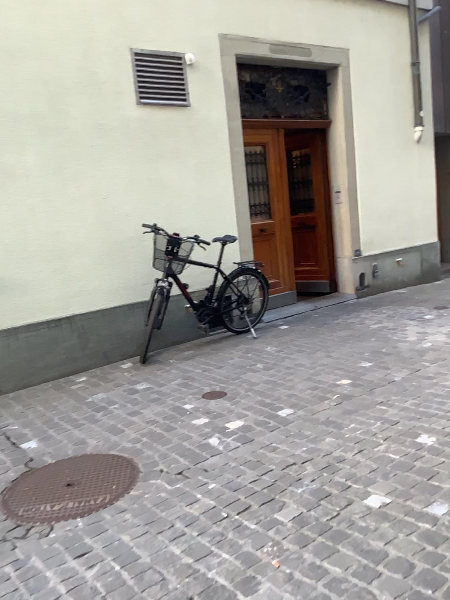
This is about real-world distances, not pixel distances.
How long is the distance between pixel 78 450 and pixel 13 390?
1.52 metres

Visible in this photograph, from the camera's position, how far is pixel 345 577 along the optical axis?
2.00 m

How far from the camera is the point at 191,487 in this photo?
2.84 m

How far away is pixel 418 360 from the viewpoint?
4.45m

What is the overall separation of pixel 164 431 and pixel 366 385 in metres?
1.47

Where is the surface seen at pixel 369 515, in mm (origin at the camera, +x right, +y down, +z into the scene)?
(596, 886, 2368)

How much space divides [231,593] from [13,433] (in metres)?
2.29

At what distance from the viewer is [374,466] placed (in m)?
2.80

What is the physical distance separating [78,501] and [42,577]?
60 centimetres

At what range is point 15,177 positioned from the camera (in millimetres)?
4707

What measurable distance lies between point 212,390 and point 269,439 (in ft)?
3.31

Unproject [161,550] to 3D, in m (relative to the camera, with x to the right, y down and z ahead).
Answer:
(-0.26, 1.01, 2.33)

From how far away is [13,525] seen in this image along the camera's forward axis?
2.70m

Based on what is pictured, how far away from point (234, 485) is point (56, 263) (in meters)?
2.91

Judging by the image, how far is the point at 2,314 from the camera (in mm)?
4692

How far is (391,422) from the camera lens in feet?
10.9

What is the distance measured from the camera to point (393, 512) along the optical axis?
7.75 feet

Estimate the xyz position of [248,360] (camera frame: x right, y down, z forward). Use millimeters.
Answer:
(198, 521, 4906)
